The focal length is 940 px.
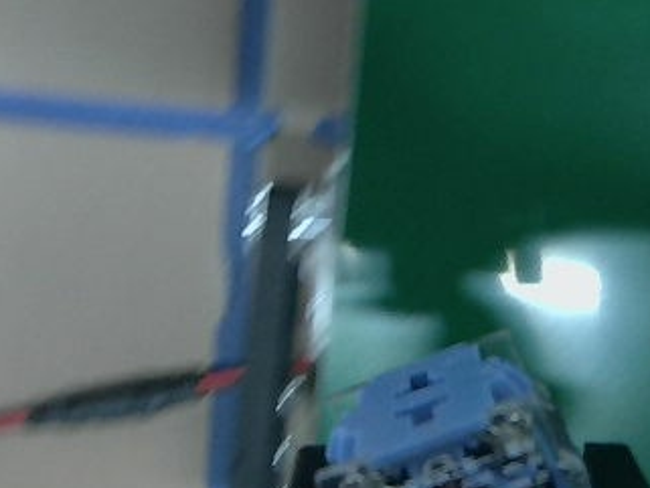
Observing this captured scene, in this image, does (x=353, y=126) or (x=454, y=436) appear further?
(x=353, y=126)

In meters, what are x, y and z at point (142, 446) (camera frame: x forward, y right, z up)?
(0.342, -0.064, -0.071)

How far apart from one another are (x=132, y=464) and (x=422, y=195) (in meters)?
0.170

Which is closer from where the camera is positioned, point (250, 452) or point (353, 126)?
point (353, 126)

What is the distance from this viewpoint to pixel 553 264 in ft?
0.755

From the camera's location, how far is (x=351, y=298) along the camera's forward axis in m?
0.244

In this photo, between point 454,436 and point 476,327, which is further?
point 476,327

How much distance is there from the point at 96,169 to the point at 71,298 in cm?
4.7

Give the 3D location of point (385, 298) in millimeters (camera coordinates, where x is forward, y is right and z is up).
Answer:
(241, 16, -14)

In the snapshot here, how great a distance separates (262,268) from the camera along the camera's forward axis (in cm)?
31.8

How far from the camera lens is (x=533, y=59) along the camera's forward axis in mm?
219

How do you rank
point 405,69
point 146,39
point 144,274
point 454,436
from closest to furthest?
1. point 454,436
2. point 405,69
3. point 146,39
4. point 144,274

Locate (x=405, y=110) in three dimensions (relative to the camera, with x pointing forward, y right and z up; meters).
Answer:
(0.230, 0.020, 0.033)

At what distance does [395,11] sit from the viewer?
0.225 meters

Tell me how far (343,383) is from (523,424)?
4.59 inches

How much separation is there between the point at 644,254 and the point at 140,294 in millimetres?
174

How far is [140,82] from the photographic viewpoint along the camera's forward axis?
0.308m

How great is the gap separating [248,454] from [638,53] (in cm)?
19.6

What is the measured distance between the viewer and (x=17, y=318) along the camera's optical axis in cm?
33.7

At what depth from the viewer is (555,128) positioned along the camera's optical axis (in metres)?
0.222

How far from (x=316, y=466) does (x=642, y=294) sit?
0.383ft

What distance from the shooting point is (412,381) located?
15.4cm

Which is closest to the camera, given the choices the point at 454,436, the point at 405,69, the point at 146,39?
the point at 454,436
